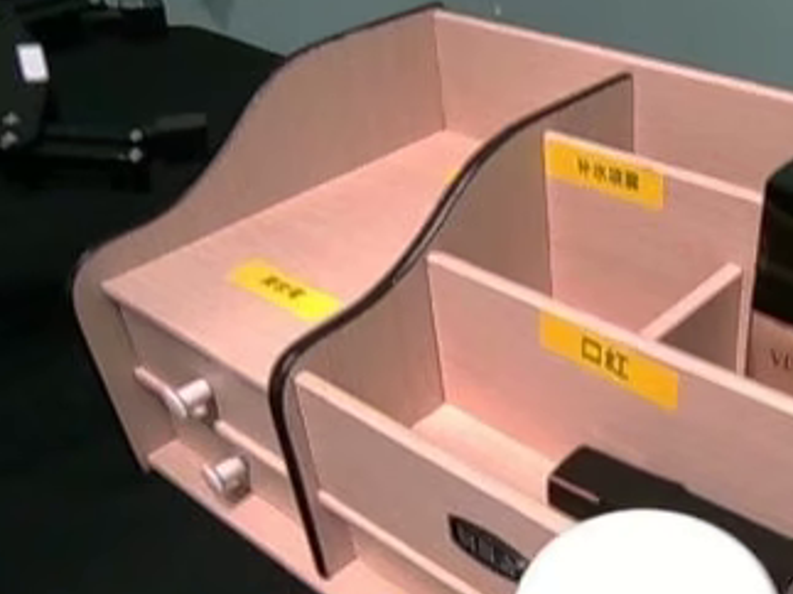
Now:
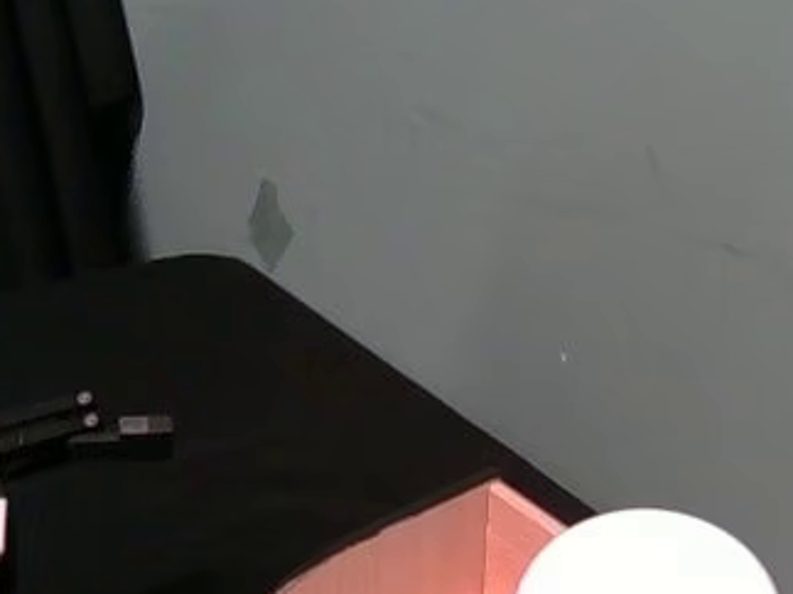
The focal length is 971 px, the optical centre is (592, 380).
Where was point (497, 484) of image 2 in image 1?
[439, 12]
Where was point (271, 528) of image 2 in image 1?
hidden
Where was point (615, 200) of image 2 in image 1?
out of view
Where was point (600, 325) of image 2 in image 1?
out of view
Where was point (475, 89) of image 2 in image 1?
out of view
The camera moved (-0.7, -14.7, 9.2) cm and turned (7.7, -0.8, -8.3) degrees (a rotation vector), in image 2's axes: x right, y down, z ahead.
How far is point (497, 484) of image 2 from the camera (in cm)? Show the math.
Same point in image 1: (439, 12)
Lens distortion: small
With the camera's turn undone = (439, 12) rotated by (-7.7, 0.8, 8.3) degrees = (502, 139)
Shift in y = 139 − 484 = -345 px
Pixels from centre = 139 − 380 = -241 px
Depth = (focal length × move down − pixels from centre × move ahead) ÷ shift = (971 × (-14.7) − (-241) × 9.2) ÷ (-345) = (-14273.7 − (-2217.2)) ÷ (-345) = -12056.5 ÷ (-345) = 34.9 cm
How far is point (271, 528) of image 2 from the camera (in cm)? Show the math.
Same point in image 1: hidden, so can't triangulate
Depth by eye ≈ 52.4 cm
